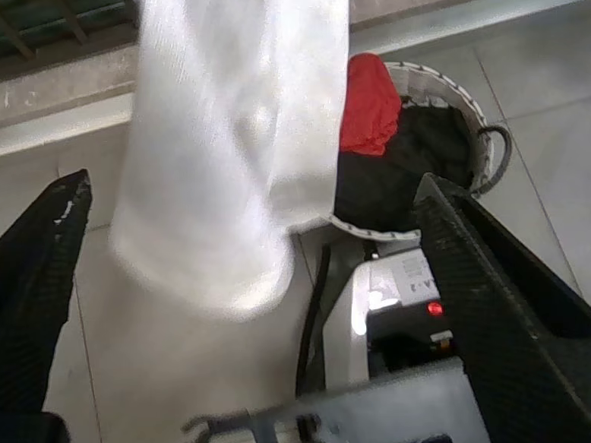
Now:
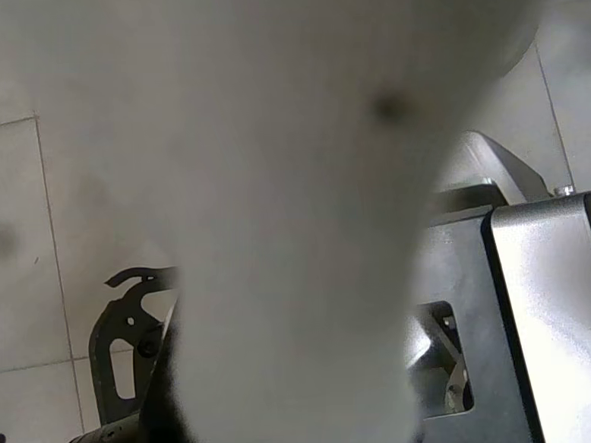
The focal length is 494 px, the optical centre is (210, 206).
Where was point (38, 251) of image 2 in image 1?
[72, 364]
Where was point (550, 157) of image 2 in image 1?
[546, 253]
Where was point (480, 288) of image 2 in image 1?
[473, 423]
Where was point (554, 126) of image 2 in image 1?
[545, 224]
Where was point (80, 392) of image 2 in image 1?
out of view
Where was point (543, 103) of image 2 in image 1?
[532, 204]
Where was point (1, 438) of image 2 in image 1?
out of view
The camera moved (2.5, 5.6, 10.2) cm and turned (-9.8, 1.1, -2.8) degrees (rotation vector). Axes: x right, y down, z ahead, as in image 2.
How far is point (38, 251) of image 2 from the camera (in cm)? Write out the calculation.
Match in image 1: (72, 364)
Lens distortion: small
Corrected for the turn = (72, 364) rotated by (9.8, -1.1, 2.8) degrees = (62, 269)
Shift in x = 62 - 38 = 24 px
Pixels from centre = 62 - 210 = -148 px
Depth = (focal length × move right - pixels from centre × move ahead) / shift = (494 × 2.5 - (-148) × 10.2) / 24 = (1235 - (-1509.6)) / 24 = 2744.6 / 24 = 114.4 cm
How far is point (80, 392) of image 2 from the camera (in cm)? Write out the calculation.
Match in image 1: out of view, so can't triangulate
Depth ≈ 110.4 cm
